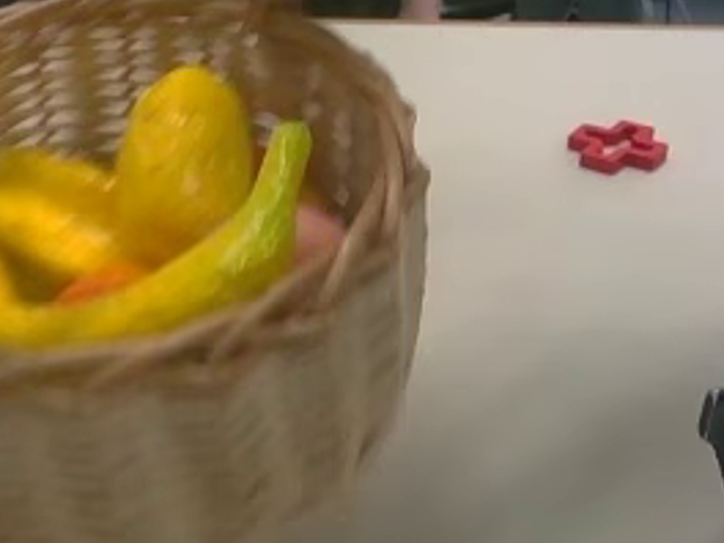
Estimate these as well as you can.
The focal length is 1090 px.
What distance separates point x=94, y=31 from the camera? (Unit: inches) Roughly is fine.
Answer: 17 inches
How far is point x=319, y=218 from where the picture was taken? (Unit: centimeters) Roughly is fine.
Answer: 37 centimeters
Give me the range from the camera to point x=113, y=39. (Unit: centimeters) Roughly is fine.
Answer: 43 centimeters
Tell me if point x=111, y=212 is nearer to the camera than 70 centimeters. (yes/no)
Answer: yes
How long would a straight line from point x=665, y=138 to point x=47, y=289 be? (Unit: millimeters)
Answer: 374 millimeters
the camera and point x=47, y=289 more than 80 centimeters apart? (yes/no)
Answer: no
